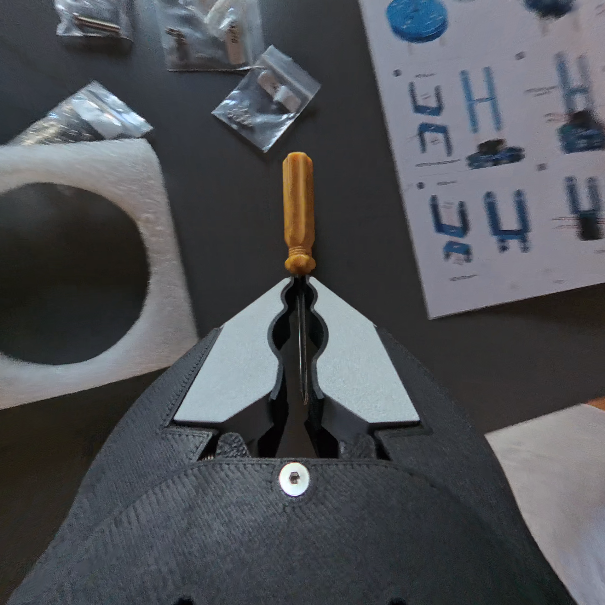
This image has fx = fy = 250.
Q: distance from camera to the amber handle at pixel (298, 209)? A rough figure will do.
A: 14 cm
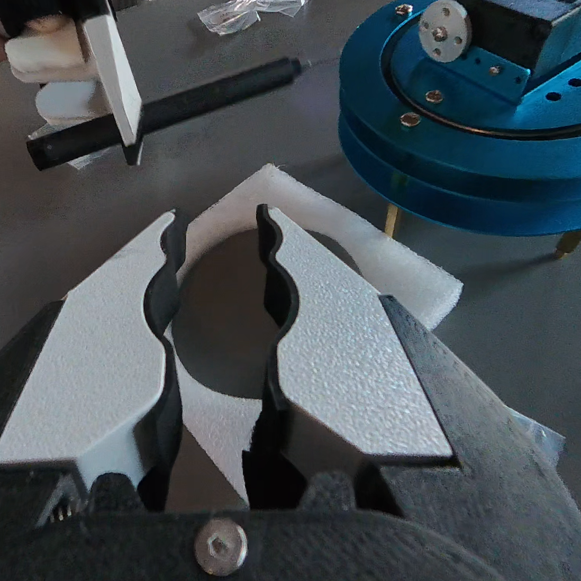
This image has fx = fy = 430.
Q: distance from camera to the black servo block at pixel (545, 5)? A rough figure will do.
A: 13 cm
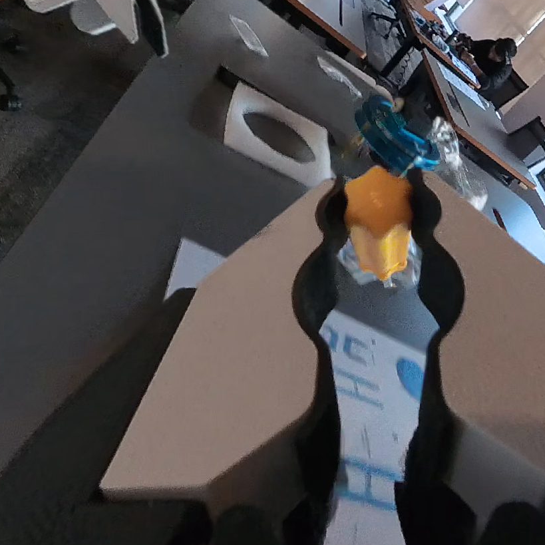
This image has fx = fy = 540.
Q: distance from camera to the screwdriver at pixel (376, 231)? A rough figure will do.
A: 12 cm
